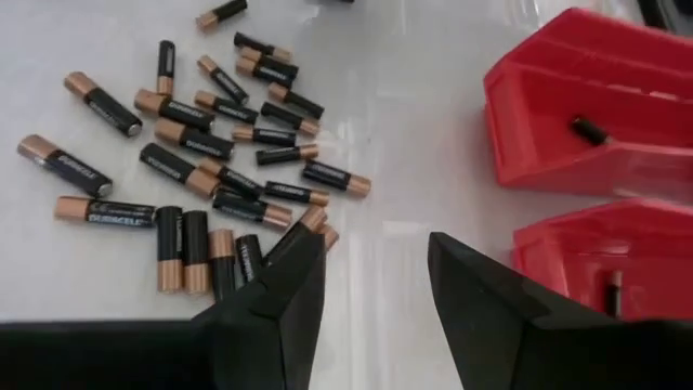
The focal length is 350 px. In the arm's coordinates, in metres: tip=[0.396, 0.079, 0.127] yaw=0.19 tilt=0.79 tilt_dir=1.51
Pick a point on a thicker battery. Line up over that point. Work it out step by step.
Thicker battery: pixel (37, 150)
Spot straight below the gripper: (312, 297)
Offset right in the picture ≈ -0.162 m
Offset up in the picture ≈ 0.072 m
Picture right, in the arm's axes = (cos(yaw), sin(yaw)) = (cos(0.19), sin(0.19)) = (0.982, 0.189)
Picture up, in the arm's axes = (-sin(yaw), cos(yaw)) = (-0.189, 0.982)
Move = offset right * picture right + offset up * picture up = -0.162 * (0.982, 0.189) + 0.072 * (-0.189, 0.982) = (-0.173, 0.040) m
New position = tip + move = (0.396, 0.079) + (-0.173, 0.040) = (0.223, 0.119) m
Length of the move = sqrt((-0.173)^2 + 0.040^2) = 0.178 m
Already lined up (within 0.02 m)? 0.178 >= 0.02, so no
